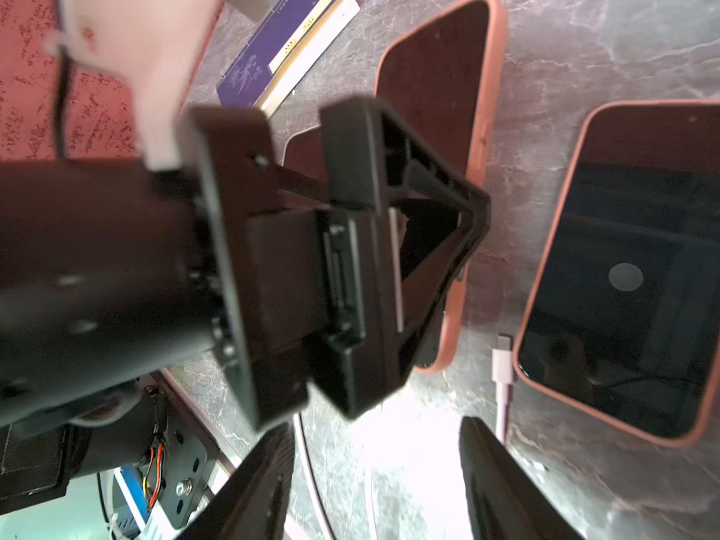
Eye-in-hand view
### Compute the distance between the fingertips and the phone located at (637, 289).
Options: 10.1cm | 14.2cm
14.2cm

